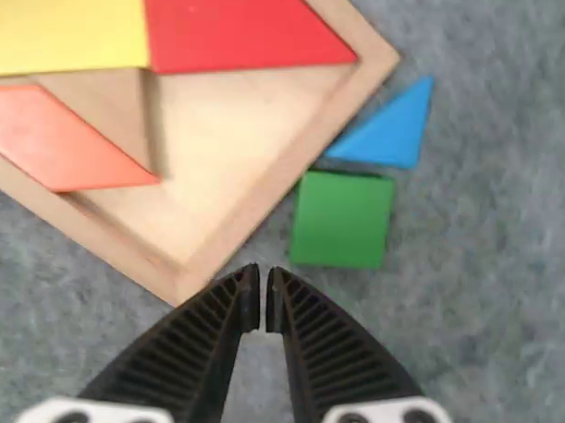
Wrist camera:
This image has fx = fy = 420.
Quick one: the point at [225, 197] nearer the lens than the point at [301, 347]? no
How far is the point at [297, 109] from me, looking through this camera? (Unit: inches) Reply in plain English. 6.1 inches from the camera.
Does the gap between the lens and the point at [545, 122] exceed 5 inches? yes
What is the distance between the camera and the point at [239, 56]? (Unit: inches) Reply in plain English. Somewhere near 5.4 inches.
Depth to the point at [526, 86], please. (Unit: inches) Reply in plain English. 6.6 inches, roughly.
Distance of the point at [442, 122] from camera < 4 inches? no
